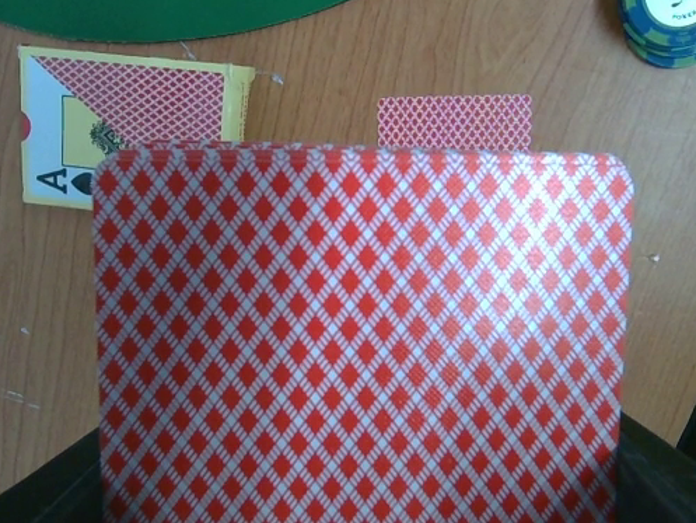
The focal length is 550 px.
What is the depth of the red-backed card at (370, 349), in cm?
6.6
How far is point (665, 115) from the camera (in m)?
0.22
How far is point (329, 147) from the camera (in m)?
0.06
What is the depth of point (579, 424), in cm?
6.7
